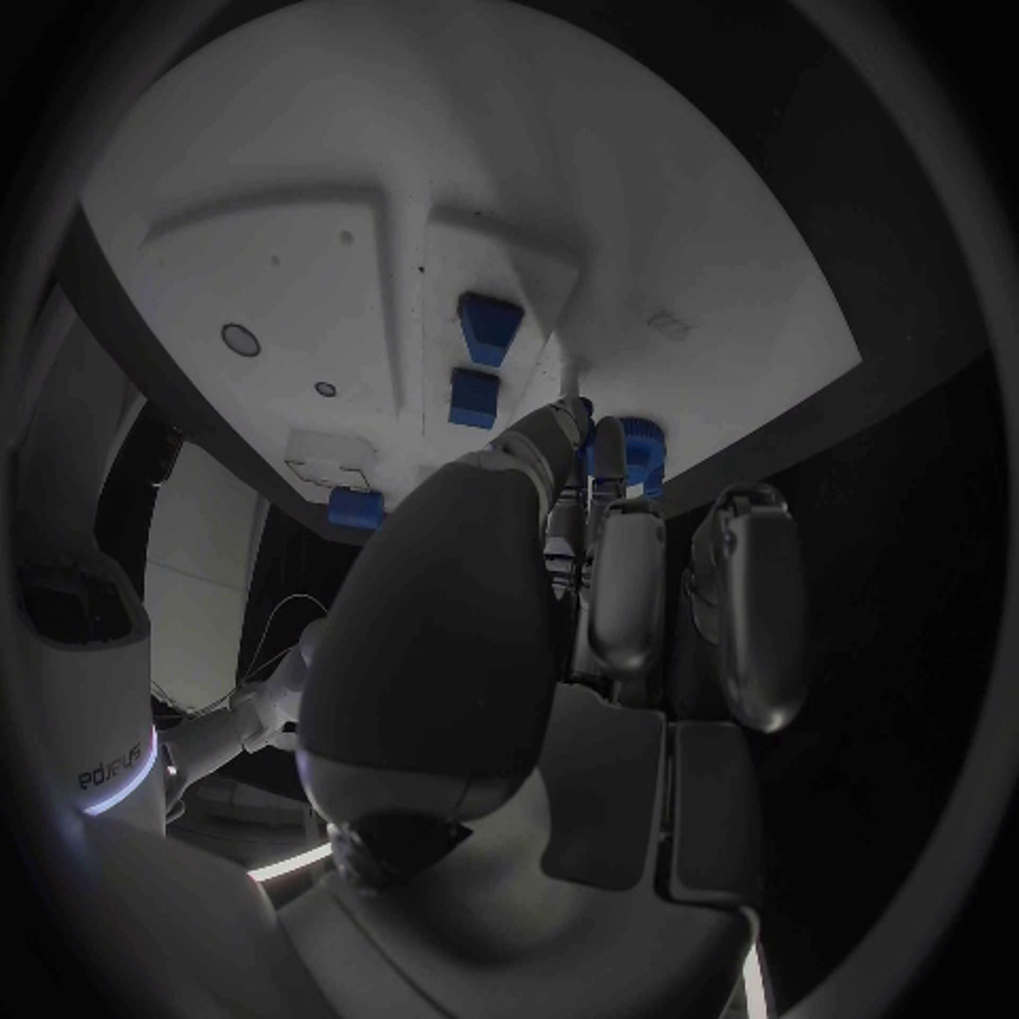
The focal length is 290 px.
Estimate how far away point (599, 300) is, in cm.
10.0
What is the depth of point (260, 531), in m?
1.367
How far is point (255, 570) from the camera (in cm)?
135.0
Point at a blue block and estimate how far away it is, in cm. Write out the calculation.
Position in the image: (489, 327)
Opposite edges: (473, 362), (494, 299)
Size in pixels = √((494 − 473)² + (362 − 299)²) = 66 px
Physical size ≈ 2.0 cm
Depth = focal length × physical size ÷ size in pixels = 290 × 2.0 ÷ 66 = 8.8 cm
